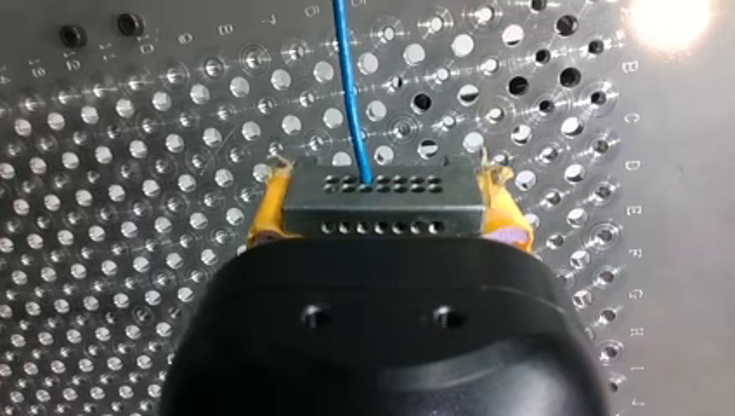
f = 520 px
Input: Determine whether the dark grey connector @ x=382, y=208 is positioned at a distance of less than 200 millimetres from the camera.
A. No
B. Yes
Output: B.
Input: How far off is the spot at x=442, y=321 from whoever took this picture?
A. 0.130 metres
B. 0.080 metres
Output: B.
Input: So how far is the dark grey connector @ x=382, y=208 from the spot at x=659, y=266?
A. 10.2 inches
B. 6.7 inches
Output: B.
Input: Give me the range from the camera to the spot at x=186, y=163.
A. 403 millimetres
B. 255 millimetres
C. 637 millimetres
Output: B.
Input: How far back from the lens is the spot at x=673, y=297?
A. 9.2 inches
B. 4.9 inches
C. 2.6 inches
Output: A.
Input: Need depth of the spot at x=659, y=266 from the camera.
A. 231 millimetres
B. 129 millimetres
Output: A.
